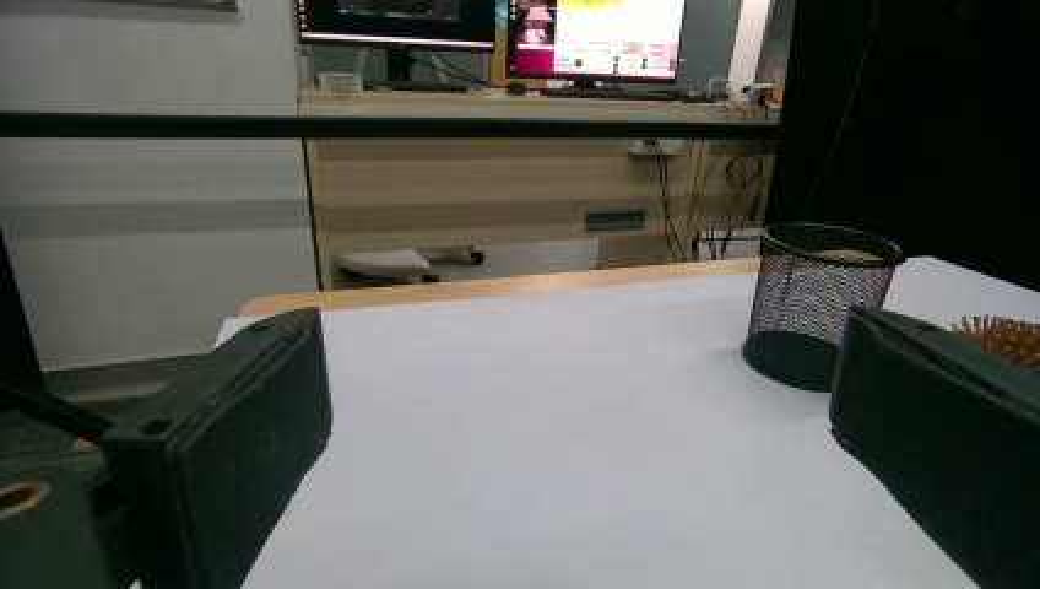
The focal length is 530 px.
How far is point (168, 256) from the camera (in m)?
1.319
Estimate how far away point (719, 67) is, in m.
4.995
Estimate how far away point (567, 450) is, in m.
0.302
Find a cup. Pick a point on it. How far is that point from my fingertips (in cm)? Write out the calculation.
Where the fingertips would meet: pixel (566, 329), depth ≈ 11.4 cm
Cup: pixel (827, 263), depth ≈ 33.6 cm
Forward = object depth - fingertip depth = 33.6 - 11.4 = 22.2 cm
Right of the fingertips ≈ 18.5 cm
Down from the fingertips ≈ -2.7 cm
Straight-line distance = sqrt(forward^2 + right^2 + down^2) = sqrt(22.2^2 + 18.5^2 + (-2.7)^2) = 29.0 cm
